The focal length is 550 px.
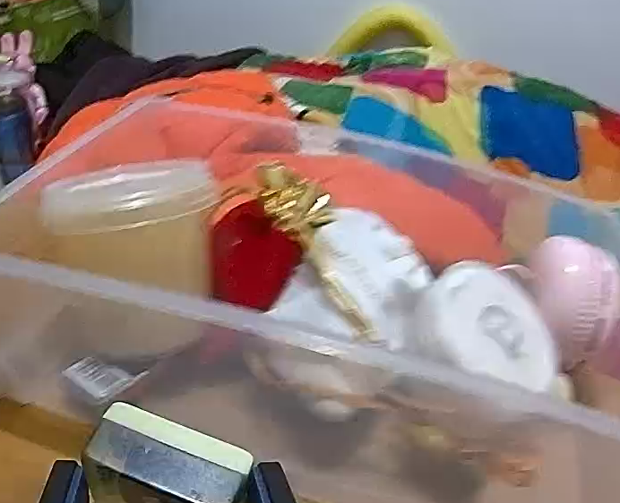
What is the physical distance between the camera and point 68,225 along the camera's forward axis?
18.3 centimetres

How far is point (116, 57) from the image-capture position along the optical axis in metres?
0.98

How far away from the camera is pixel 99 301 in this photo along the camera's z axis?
0.477ft

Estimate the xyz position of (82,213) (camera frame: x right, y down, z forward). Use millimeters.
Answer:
(-78, -15, 181)

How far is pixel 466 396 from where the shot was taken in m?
0.13

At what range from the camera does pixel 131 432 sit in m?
0.10

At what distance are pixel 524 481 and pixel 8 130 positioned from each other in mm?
1088

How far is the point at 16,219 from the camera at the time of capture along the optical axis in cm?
18.5

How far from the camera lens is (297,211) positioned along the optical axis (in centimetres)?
22.7

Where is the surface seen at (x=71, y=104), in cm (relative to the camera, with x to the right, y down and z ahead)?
(-41.2, -27.9, 91.1)

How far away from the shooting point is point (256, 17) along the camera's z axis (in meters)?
1.66

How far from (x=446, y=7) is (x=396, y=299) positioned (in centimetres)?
152.1

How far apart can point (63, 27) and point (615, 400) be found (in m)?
1.72

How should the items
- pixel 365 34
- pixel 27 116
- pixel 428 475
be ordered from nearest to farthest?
pixel 428 475, pixel 27 116, pixel 365 34

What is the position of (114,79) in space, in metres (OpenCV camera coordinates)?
(-0.329, -0.318, 0.914)

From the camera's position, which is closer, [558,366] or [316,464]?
[316,464]

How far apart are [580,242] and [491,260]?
0.05 meters

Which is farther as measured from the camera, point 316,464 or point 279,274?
point 279,274

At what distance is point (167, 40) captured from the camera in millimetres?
1776

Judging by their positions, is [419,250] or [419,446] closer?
[419,446]

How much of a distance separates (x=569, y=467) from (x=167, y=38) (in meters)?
1.90

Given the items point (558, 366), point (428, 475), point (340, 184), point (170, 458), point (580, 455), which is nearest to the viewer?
point (170, 458)

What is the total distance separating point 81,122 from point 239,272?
0.33 meters
